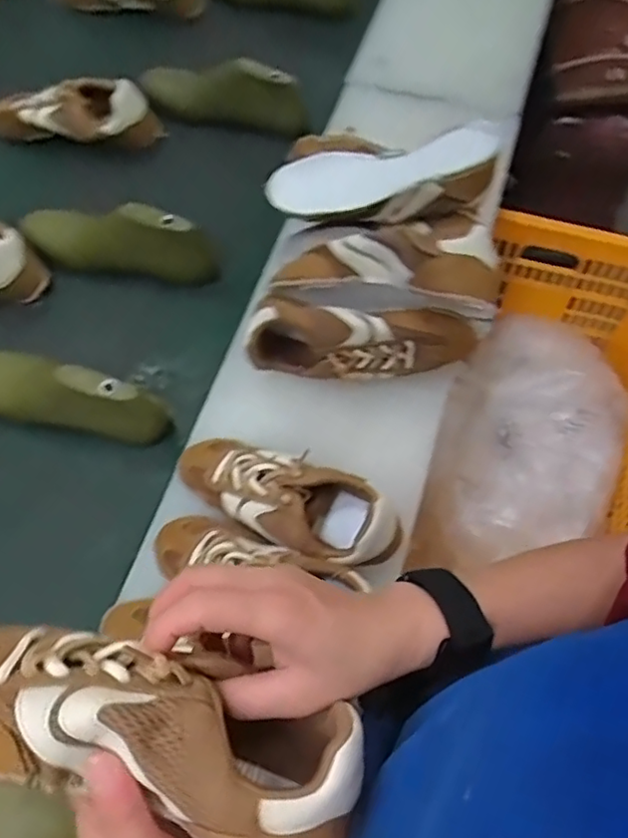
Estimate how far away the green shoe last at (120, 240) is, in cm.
72.4
